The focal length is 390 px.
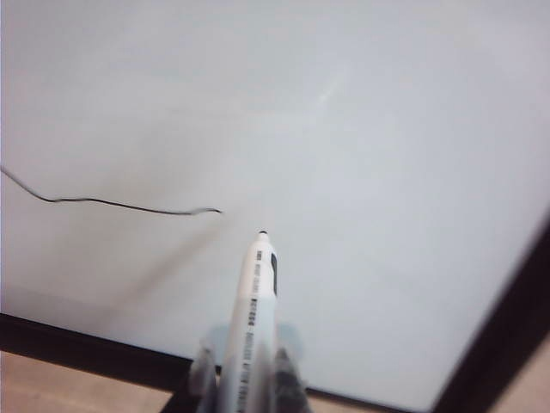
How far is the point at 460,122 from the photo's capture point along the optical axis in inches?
8.12

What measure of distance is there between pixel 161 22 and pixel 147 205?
13.1 centimetres

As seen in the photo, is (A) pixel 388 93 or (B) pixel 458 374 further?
(B) pixel 458 374

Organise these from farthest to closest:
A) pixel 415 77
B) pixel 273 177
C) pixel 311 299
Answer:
pixel 311 299
pixel 273 177
pixel 415 77

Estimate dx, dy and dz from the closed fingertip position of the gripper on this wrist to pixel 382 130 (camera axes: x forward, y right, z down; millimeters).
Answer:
(122, 66, -79)

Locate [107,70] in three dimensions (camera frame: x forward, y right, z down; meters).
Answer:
(0.236, -0.103, -0.080)

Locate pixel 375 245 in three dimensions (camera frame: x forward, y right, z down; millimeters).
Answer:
(265, 65, 27)

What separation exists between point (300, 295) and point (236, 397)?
0.232 metres

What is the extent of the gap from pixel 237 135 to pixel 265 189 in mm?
41

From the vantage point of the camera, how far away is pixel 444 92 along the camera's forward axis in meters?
0.199

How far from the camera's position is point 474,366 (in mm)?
304

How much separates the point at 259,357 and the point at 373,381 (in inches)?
11.92

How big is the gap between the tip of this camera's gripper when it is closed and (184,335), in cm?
30.4

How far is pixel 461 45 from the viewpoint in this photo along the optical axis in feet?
0.608

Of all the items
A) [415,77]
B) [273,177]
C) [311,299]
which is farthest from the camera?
[311,299]

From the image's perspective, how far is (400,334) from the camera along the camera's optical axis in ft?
1.011

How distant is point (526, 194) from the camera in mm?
220

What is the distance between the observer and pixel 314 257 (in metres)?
0.283

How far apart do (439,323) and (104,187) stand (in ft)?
0.882

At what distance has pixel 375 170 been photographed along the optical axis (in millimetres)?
233

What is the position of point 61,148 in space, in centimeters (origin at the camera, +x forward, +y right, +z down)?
(27.9, -15.5, -4.0)

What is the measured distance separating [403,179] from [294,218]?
0.076 m

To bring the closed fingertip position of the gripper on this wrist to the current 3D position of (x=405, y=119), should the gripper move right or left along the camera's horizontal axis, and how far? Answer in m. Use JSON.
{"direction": "right", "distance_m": 0.077}

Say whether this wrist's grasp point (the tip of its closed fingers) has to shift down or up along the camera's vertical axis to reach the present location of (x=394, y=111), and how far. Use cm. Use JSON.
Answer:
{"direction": "up", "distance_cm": 8.8}

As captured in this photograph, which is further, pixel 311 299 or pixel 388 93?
pixel 311 299

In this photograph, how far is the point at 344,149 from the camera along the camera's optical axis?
0.230 m
